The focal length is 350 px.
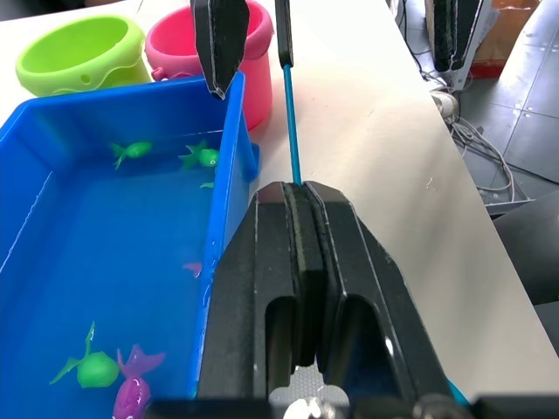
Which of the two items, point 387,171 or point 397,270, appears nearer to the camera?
point 397,270

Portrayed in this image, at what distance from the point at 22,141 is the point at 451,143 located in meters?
0.378

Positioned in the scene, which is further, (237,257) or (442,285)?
(442,285)

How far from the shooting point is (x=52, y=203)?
298 millimetres

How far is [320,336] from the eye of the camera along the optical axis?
0.064 metres

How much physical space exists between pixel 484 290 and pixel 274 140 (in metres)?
0.213

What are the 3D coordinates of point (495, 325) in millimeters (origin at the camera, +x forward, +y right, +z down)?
(207, 136, 74)

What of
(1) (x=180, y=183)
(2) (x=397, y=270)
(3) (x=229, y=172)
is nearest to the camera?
(2) (x=397, y=270)

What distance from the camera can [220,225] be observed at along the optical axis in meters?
0.186

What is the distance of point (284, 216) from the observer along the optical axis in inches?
2.68

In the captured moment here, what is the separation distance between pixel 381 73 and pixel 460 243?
24.4 centimetres

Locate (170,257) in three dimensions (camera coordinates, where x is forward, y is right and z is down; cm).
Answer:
(25.9, -8.1, 4.0)

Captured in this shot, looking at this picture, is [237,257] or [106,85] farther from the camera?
[106,85]

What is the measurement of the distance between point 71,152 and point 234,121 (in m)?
0.184

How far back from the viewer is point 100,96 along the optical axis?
288 mm

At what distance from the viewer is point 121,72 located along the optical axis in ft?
1.022

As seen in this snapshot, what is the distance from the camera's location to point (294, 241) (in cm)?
6.4

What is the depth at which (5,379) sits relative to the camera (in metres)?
0.205

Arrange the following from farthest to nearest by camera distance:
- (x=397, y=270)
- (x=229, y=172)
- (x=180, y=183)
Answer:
(x=180, y=183), (x=229, y=172), (x=397, y=270)

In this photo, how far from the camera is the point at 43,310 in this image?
0.239 m

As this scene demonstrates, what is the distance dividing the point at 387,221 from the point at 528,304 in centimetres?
10.6

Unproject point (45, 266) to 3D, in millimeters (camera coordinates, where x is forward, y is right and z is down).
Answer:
(267, -184, 49)
